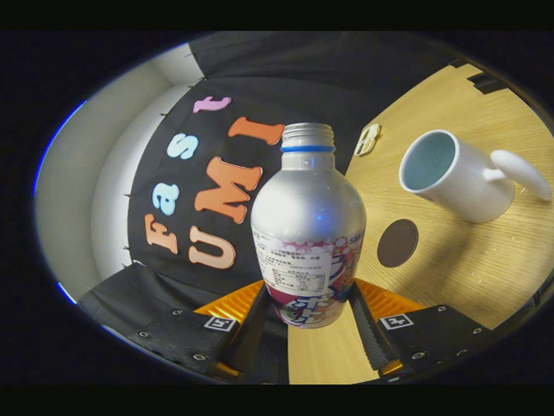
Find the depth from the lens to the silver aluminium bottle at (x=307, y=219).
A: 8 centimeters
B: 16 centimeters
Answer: A: 8 centimeters
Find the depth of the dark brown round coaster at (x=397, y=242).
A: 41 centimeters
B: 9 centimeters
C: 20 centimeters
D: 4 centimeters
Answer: C: 20 centimeters
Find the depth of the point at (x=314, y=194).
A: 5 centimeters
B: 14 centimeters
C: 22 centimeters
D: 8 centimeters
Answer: D: 8 centimeters
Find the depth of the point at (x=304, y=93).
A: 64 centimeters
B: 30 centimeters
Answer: A: 64 centimeters
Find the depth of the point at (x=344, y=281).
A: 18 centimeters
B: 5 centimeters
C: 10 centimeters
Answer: C: 10 centimeters
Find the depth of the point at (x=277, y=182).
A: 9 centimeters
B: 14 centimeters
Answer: A: 9 centimeters
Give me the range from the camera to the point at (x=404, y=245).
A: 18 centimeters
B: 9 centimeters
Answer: A: 18 centimeters
